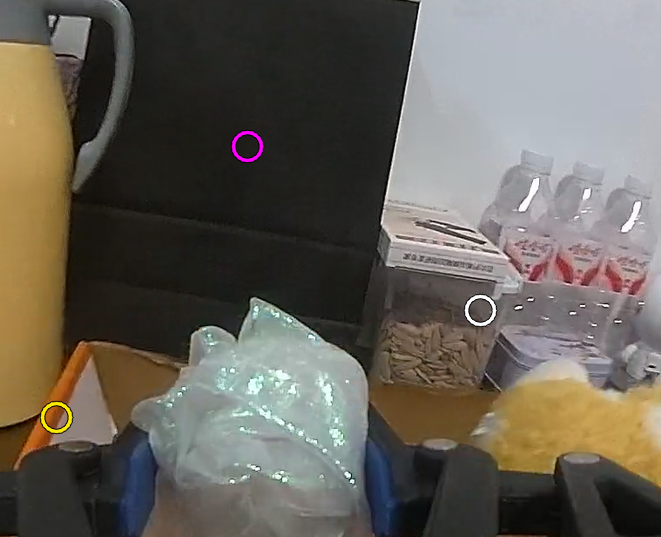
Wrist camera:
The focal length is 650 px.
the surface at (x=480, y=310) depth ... 53.7 cm
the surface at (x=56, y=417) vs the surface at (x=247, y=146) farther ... The surface at (x=247, y=146)
